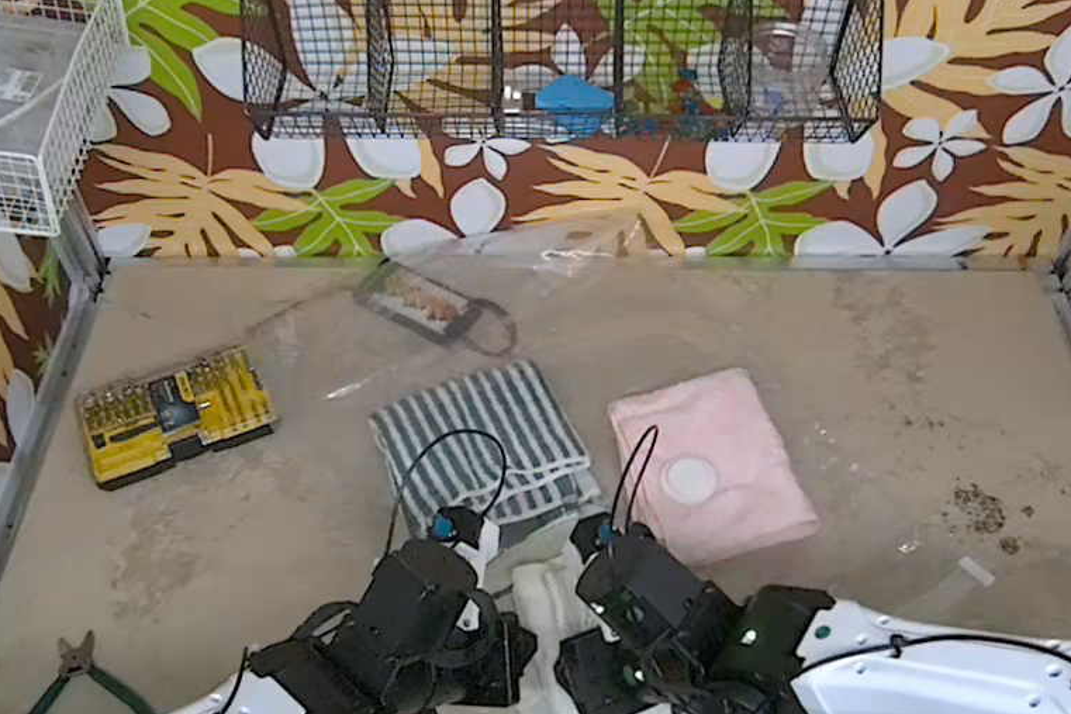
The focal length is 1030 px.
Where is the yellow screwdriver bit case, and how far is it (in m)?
(132, 428), 1.051 m
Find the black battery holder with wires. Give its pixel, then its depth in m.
(413, 299), 1.174 m
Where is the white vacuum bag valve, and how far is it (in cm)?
(688, 478), 100.2 cm
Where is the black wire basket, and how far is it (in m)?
(452, 24), 1.000 m
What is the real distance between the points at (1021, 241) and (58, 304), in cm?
116.3
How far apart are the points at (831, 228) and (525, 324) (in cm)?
39.2
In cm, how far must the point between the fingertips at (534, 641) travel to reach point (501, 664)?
10.9
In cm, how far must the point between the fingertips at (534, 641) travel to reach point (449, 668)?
14.7
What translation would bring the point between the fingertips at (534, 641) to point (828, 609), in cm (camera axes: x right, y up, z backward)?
17.4, 8.4, 24.3
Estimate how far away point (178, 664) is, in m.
0.920
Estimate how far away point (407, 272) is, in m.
1.200
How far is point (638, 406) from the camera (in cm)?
106.1
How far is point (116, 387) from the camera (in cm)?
107.9
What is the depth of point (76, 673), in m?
0.907
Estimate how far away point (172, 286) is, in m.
1.234
